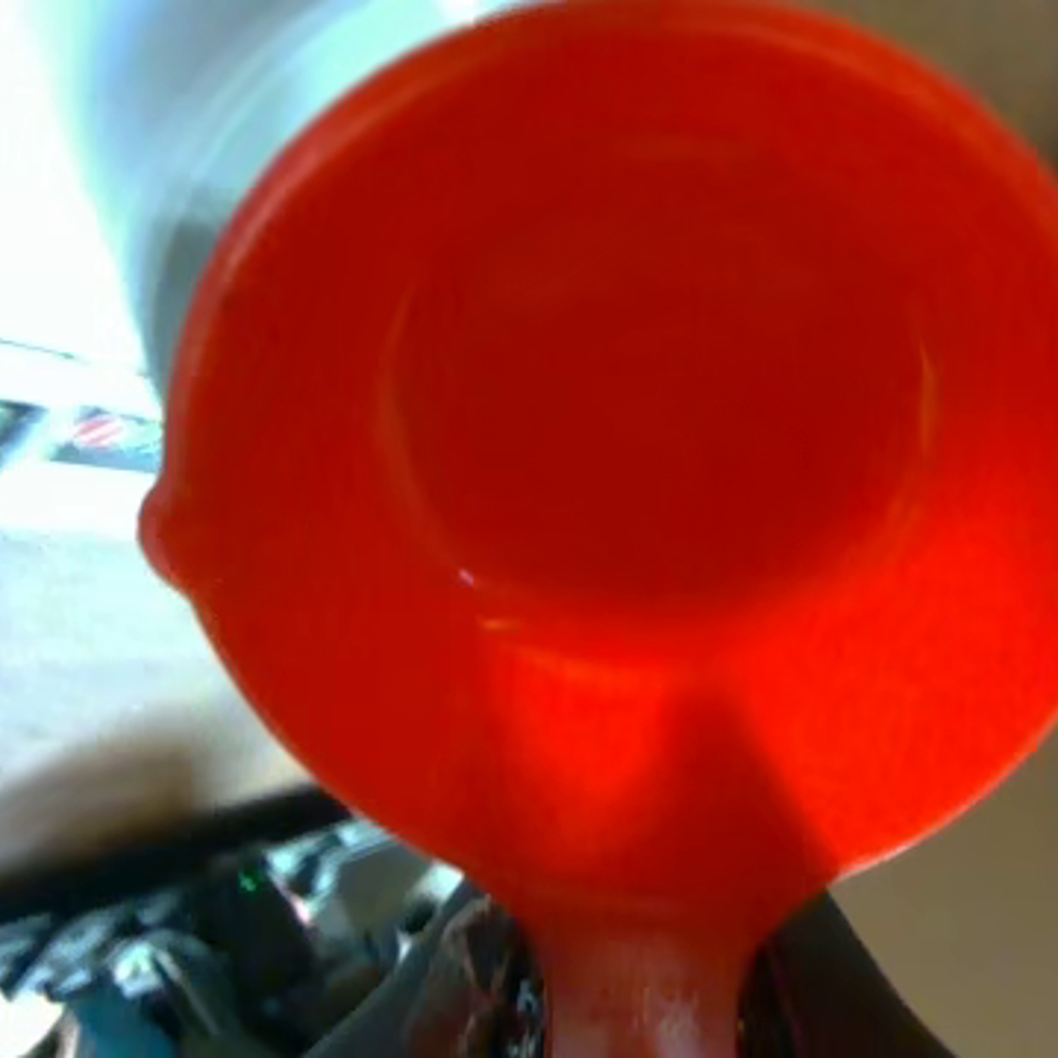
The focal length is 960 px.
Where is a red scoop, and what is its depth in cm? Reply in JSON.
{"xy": [656, 542], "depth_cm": 10.3}
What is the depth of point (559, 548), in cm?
10.2
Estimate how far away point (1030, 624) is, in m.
0.089
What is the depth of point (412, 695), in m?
0.091
